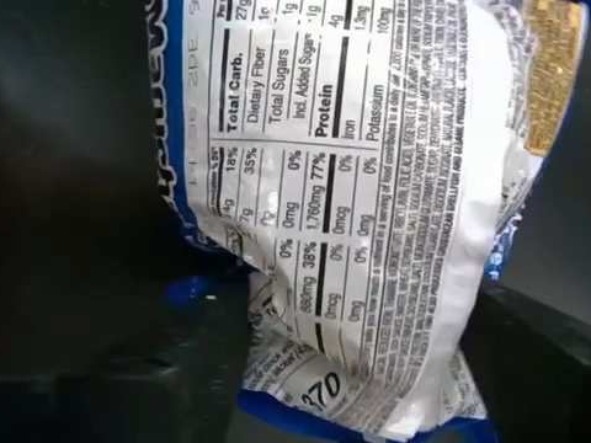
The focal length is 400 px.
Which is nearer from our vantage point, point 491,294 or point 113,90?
point 491,294

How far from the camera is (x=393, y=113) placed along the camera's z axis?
0.075 meters

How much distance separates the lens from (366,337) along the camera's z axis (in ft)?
0.276

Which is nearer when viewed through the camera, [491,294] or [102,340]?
[491,294]

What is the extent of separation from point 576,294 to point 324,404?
0.100 m

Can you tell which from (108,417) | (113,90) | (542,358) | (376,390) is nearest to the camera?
(108,417)

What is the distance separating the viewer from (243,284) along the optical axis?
9.3cm

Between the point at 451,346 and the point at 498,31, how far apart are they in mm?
66

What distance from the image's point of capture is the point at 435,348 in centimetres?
8.5

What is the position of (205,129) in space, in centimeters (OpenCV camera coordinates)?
(-1.8, -1.9, 8.2)

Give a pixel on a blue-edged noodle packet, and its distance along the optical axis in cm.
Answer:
[376, 197], 7.8 cm

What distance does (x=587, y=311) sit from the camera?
5.22 inches

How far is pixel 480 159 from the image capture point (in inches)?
2.98

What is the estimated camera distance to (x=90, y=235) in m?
0.130

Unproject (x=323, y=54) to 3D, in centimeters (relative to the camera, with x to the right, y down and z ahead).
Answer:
(0.5, -3.2, 7.6)

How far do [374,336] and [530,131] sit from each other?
0.056 m

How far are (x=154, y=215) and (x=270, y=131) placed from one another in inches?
2.55

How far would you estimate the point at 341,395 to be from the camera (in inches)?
3.68
